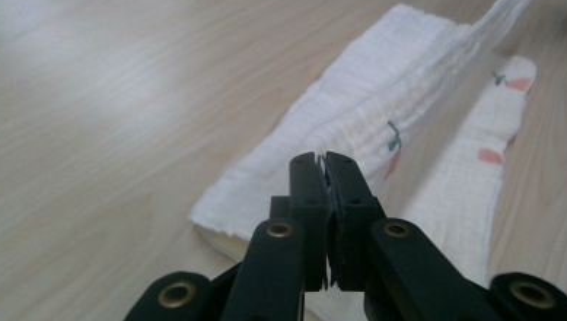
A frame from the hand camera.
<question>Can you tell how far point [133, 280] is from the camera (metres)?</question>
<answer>roughly 0.159m</answer>
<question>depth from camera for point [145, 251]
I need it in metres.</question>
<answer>roughly 0.168m</answer>
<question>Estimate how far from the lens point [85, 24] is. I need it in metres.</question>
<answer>roughly 0.308m</answer>
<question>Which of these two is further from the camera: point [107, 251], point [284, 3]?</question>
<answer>point [284, 3]</answer>
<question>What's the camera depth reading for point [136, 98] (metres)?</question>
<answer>roughly 0.242m</answer>
